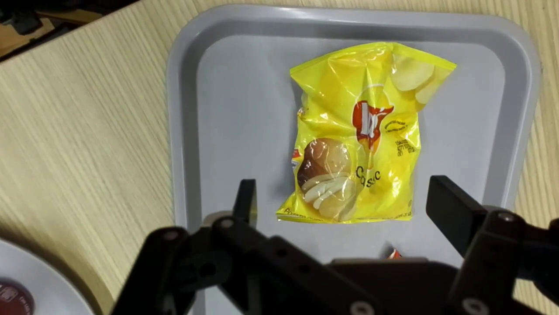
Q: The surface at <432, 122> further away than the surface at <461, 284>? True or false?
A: True
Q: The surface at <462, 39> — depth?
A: About 0.261 meters
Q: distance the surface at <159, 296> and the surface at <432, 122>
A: About 0.268 meters
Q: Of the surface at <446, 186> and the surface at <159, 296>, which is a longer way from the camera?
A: The surface at <446, 186>
